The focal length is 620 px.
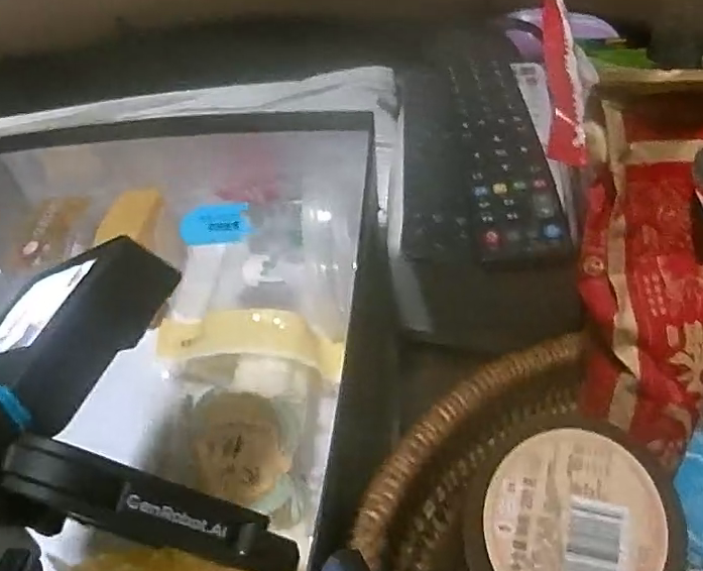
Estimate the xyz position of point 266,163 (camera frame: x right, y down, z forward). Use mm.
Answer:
(-51, -77, 392)

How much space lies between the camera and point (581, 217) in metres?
0.286

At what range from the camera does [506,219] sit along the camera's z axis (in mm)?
305

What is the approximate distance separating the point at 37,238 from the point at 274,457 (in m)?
0.233

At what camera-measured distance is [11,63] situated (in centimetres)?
103.1

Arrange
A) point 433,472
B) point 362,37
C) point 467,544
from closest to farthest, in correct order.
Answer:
point 467,544 → point 433,472 → point 362,37

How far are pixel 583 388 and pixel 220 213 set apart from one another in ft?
0.828

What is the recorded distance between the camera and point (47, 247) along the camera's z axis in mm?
405

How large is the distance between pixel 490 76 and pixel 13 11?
1.008m

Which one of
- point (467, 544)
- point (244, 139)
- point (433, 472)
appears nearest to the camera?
point (467, 544)

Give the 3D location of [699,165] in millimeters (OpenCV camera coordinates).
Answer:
(143, -53, 225)

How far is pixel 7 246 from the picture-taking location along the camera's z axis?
15.01 inches

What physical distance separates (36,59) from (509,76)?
985mm

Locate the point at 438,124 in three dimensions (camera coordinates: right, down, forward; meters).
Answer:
(0.053, -0.094, 0.360)

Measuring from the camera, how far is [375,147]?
378 mm

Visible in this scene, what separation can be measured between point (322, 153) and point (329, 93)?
217 mm

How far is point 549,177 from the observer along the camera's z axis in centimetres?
31.0

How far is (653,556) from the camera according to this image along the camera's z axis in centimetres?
20.4

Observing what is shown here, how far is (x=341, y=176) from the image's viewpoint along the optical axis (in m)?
0.383

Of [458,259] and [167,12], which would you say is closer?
[458,259]

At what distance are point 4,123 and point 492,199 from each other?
594 millimetres

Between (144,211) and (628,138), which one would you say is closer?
(628,138)

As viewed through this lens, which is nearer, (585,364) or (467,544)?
(467,544)
